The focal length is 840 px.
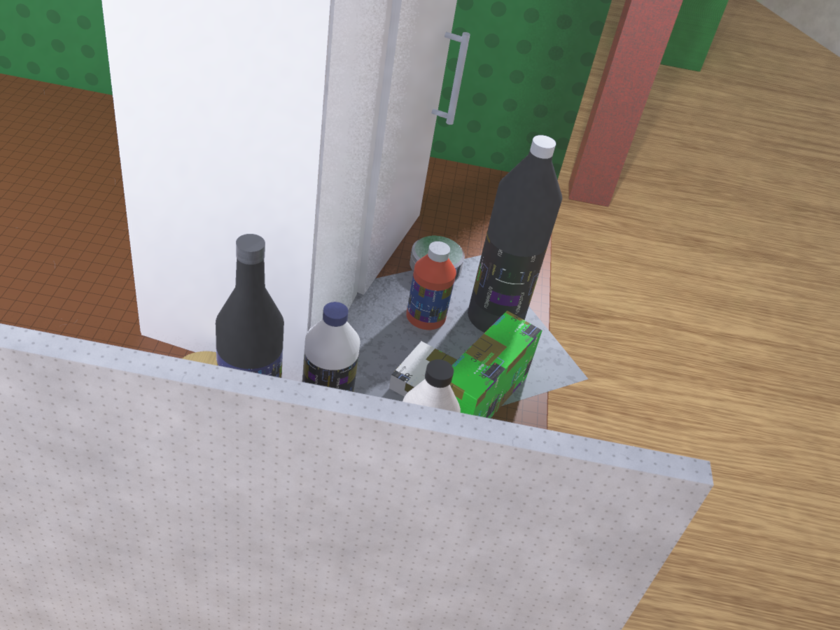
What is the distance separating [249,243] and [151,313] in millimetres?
326

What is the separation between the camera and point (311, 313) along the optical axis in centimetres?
104.9

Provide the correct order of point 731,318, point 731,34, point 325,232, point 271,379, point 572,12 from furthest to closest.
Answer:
point 731,34, point 731,318, point 572,12, point 325,232, point 271,379

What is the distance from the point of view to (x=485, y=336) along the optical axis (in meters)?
1.118

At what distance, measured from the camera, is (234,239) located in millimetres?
1001

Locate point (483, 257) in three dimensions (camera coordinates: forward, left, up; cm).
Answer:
(120.6, -9.1, 8.3)

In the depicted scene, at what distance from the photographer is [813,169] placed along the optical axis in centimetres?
304.8

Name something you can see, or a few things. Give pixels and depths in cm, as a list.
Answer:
- box (494, 365): 108.0 cm

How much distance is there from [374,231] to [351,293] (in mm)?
101

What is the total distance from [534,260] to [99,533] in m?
0.688

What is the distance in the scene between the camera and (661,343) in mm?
2237

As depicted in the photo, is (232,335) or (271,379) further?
(232,335)

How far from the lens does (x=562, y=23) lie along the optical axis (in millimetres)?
1414

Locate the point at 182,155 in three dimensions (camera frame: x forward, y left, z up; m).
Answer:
(0.942, 0.266, 0.179)

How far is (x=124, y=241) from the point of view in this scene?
1300 mm

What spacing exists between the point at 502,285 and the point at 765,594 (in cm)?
99.5

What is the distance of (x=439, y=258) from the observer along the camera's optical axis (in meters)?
1.179

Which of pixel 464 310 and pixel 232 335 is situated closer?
pixel 232 335
